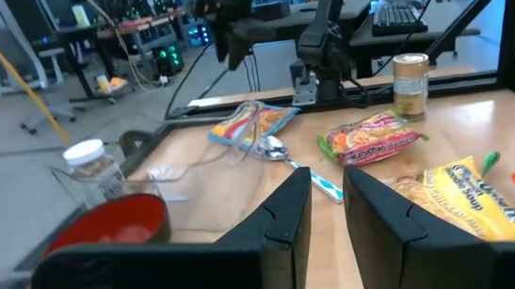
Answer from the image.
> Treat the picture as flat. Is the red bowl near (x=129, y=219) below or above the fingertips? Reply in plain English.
The red bowl near (x=129, y=219) appears below the fingertips in the picture.
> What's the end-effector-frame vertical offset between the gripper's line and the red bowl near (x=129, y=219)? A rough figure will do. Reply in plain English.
In the gripper's frame, the red bowl sits relative to its pointing line, up or down, at 17 centimetres down.
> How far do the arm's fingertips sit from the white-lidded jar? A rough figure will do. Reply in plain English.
The white-lidded jar is located 38 centimetres from the end effector's fingertips.
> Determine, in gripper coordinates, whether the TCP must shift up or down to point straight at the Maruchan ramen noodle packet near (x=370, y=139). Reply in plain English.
To aim directly at the Maruchan ramen noodle packet near (x=370, y=139), the end effector must shift, in its own frame, down.
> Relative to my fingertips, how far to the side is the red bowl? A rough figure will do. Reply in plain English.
For the fingers to line up with the red bowl, the hand should shift 20 centimetres left.
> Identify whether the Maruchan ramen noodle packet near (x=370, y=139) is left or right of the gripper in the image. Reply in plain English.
Relative to my fingers, the Maruchan ramen noodle packet near (x=370, y=139) is on my right.
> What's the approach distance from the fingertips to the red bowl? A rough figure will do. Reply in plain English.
Along the gripper's pointing direction, the red bowl lies ahead of the fingertips by 19 centimetres.
